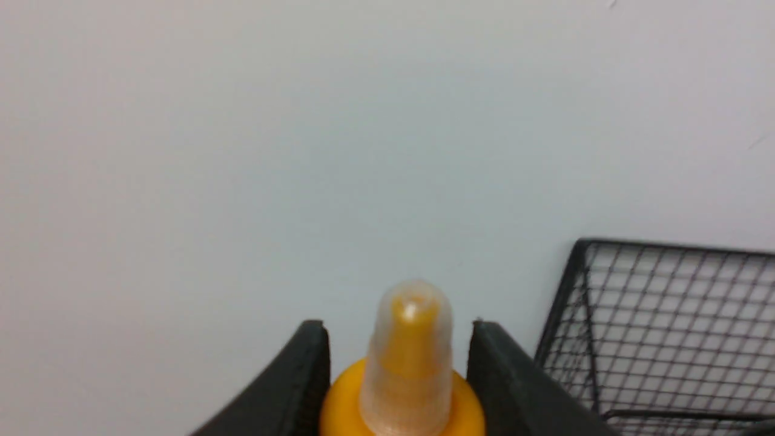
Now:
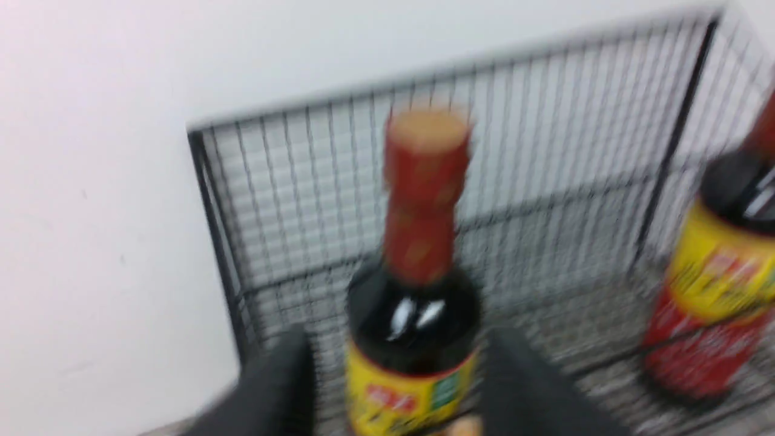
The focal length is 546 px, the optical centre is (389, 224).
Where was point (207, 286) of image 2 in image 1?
hidden
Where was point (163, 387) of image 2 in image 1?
out of view
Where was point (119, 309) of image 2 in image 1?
hidden
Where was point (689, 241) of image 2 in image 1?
out of view
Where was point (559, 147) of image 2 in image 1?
out of view
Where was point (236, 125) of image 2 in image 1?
[620, 245]
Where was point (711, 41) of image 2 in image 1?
out of view
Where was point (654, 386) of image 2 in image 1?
out of view
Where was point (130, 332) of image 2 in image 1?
hidden
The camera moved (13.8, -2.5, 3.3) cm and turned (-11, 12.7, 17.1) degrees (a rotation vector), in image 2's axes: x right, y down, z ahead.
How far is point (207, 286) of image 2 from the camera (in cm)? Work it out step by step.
In image 1: hidden, so can't triangulate
Depth ≈ 37.3 cm
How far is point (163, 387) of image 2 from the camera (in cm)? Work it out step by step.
In image 1: out of view, so can't triangulate
Depth ≈ 41.6 cm
